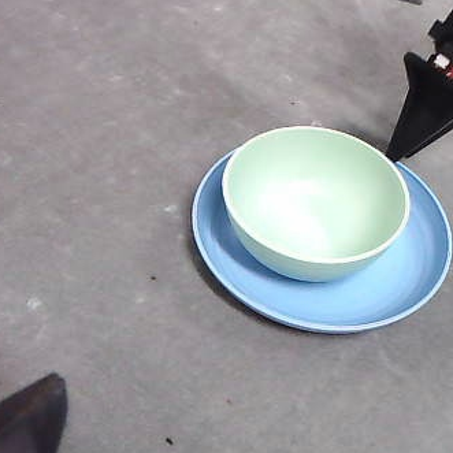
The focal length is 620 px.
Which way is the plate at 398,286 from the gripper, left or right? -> Right.
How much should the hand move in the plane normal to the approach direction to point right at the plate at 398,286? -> Right by 7.3 cm, then down by 12.4 cm.
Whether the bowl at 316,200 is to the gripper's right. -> Yes.
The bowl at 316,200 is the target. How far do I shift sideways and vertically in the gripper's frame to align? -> Right by 1.4 cm, then down by 8.0 cm.
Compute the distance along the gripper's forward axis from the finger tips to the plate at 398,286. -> Around 31.5 cm.
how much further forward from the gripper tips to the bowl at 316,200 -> Around 38.9 cm.
